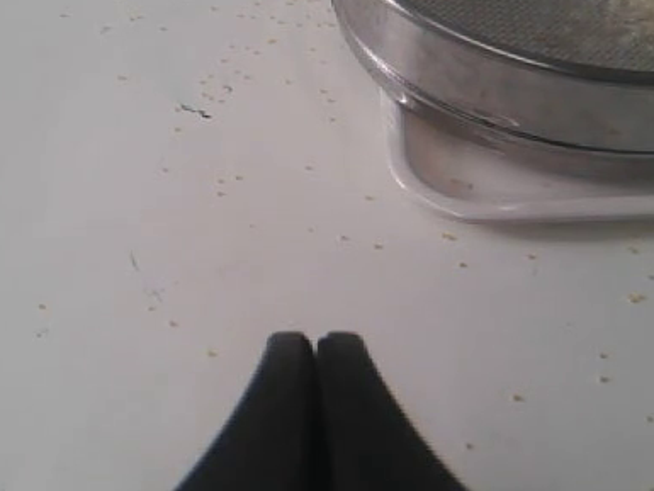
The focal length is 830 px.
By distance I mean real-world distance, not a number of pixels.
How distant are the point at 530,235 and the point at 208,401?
11.3cm

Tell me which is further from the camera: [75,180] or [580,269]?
[75,180]

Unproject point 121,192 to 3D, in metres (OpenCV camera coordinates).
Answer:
(-0.072, -0.019, 0.292)

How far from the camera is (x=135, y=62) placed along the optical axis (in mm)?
334

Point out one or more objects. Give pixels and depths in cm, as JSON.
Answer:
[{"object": "sieve", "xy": [440, 38], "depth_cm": 24.5}, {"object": "tray", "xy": [578, 194], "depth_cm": 27.7}]

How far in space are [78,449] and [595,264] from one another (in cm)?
16.1

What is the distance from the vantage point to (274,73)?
0.324m

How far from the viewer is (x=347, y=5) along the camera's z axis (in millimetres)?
278

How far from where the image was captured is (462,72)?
0.253 m

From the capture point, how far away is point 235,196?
0.288 m

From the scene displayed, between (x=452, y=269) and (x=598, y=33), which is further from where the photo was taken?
(x=598, y=33)

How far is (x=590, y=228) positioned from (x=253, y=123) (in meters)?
0.124

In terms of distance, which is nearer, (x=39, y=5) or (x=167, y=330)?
(x=167, y=330)

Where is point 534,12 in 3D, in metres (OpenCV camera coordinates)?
(0.080, -0.089, 0.318)

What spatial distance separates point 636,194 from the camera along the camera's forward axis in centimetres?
27.2

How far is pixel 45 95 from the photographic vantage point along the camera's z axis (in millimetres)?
325

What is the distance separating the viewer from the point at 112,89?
32.5cm

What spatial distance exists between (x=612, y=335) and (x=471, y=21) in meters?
0.136
